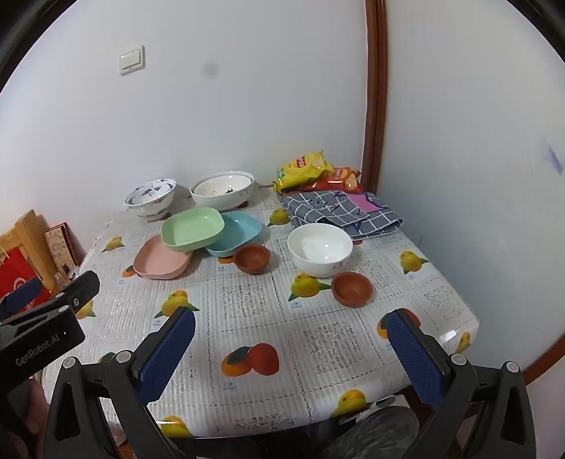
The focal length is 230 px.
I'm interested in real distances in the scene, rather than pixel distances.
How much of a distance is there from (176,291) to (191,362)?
0.155m

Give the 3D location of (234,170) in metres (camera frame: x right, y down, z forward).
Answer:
(-0.164, -0.202, 0.740)

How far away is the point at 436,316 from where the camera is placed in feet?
1.030

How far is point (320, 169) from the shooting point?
638mm

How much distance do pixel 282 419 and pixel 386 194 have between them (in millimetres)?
776

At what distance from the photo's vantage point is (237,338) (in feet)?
1.024

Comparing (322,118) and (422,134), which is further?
(322,118)

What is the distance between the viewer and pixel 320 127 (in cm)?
72.0

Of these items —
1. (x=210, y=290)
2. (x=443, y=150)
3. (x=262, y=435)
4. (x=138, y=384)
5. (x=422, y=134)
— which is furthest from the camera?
(x=422, y=134)

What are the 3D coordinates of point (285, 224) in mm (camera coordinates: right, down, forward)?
(8, -12, 568)

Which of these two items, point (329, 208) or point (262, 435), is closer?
point (262, 435)

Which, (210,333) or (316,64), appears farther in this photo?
(316,64)

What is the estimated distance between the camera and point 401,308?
341mm

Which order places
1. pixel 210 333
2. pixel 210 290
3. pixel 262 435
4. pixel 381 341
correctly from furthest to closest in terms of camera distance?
pixel 210 290
pixel 210 333
pixel 381 341
pixel 262 435

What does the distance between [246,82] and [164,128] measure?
0.966ft

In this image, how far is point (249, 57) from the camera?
0.547 metres

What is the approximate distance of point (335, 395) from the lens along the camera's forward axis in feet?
0.764

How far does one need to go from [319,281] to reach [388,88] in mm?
685

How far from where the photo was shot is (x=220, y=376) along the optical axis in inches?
10.16

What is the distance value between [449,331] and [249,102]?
0.779 m

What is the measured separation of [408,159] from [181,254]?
27.27 inches

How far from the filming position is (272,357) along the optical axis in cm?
28.6

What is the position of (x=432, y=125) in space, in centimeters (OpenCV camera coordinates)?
(40.5, -29.4, 47.6)
